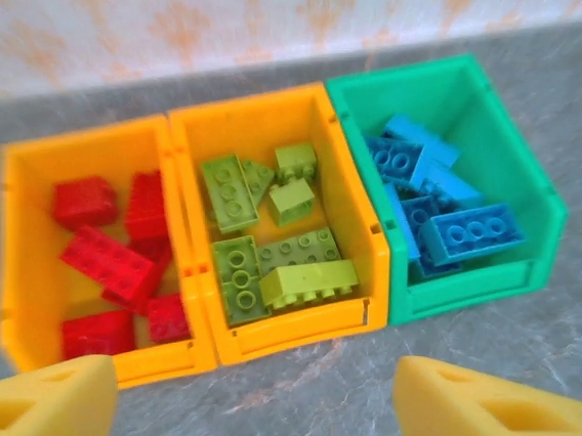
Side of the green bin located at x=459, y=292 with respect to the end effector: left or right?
Right, that's it.
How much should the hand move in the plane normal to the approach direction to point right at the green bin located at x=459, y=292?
You'd move 5.6 inches to the right and 3.6 inches down.
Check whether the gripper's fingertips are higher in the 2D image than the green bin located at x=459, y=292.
No.
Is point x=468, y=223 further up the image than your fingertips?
Yes.
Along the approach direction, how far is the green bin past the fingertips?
About 6.4 inches, forward only.
